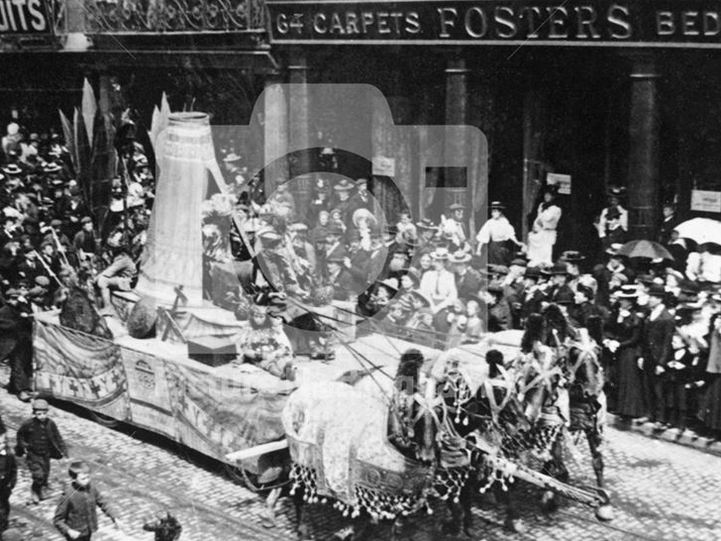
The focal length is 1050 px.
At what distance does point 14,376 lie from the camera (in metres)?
13.1

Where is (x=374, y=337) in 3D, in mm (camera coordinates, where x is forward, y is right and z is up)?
(12788, 173, -810)

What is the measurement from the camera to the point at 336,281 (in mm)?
14333

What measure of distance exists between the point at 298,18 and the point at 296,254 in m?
4.58

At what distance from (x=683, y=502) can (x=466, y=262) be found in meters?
5.26

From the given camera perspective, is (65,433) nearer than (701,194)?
Yes

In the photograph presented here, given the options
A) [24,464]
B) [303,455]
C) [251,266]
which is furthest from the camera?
[251,266]

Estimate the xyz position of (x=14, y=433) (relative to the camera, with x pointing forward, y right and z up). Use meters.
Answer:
(12.21, -4.05, -1.91)

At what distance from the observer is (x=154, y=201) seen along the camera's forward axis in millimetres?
13564

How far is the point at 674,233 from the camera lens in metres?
15.4

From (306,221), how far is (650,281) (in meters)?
5.35

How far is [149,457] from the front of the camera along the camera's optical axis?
1155cm

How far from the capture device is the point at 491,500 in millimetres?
10472

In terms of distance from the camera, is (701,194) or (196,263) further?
(701,194)

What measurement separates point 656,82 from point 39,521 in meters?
10.5

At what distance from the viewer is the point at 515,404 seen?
9756mm

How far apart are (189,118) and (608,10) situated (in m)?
6.28

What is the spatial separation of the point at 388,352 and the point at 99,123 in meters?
5.69

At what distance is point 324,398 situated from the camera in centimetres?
949

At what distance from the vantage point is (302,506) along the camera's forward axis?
32.1 feet

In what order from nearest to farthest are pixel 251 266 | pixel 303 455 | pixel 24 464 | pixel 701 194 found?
1. pixel 303 455
2. pixel 24 464
3. pixel 251 266
4. pixel 701 194

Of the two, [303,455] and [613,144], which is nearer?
[303,455]

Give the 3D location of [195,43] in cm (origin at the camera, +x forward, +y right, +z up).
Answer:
(1658, -263, 362)
